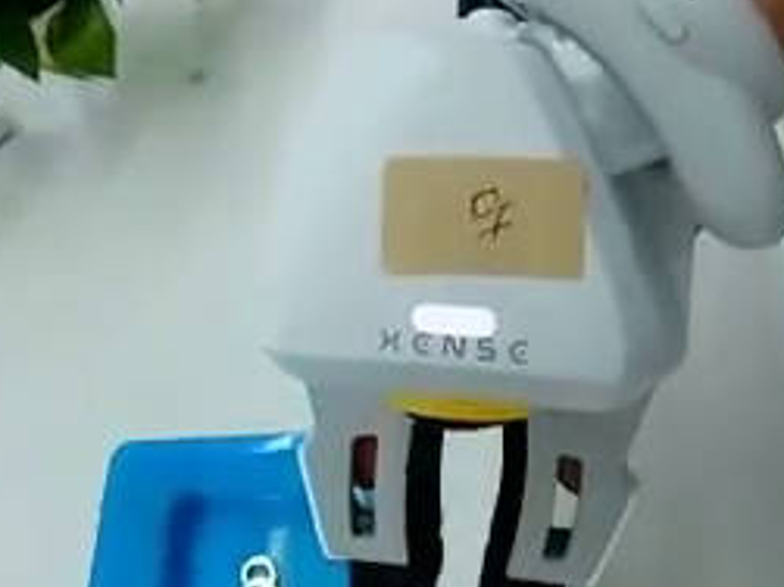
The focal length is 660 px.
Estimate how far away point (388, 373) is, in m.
0.085
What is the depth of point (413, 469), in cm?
16.3
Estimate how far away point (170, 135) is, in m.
0.491
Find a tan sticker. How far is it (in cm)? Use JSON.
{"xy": [460, 217], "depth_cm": 8.0}
